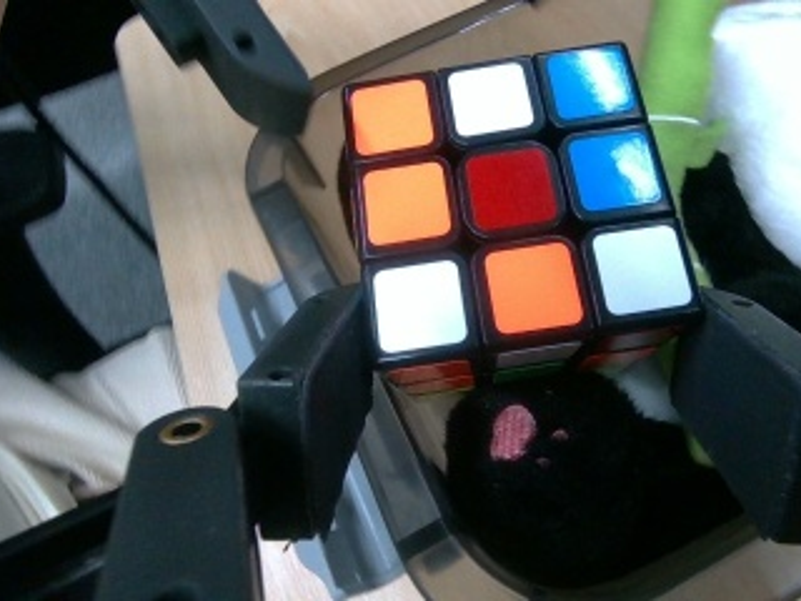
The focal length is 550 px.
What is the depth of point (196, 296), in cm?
28.6
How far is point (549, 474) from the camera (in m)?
0.105
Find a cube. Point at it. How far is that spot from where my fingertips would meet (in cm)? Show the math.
Where the fingertips would meet: at (512, 331), depth ≈ 11.2 cm
Cube: at (509, 189), depth ≈ 8.3 cm
Forward = object depth − fingertip depth = 8.3 − 11.2 = -2.9 cm
Right of the fingertips ≈ -0.3 cm
Down from the fingertips ≈ -2.3 cm
Distance = √(forward² + right² + down²) = √((-2.9)² + (-0.3)² + (-2.3)²) = 3.7 cm
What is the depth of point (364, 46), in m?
0.378
